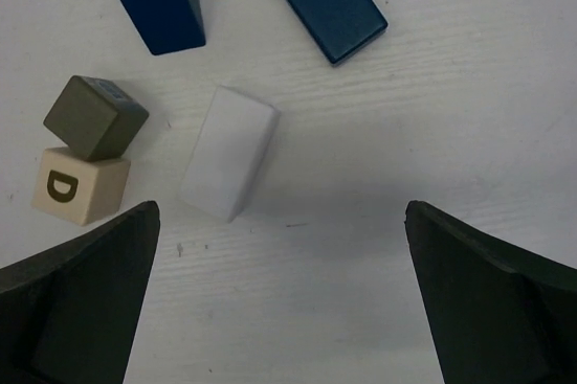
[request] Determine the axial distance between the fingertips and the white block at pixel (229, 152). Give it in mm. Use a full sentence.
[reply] The forward offset of the white block at pixel (229, 152) from the gripper's fingertips along the approach axis is 42 millimetres.
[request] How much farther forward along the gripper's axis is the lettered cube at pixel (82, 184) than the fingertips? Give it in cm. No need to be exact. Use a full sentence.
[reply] The approach-axis offset between the TCP and the lettered cube at pixel (82, 184) is 3 centimetres.
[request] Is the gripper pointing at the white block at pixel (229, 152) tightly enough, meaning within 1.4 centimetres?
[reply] no
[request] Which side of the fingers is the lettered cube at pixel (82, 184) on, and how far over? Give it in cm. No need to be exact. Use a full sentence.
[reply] The sideways correction needed to align the end effector with the lettered cube at pixel (82, 184) is 9 centimetres to the left.
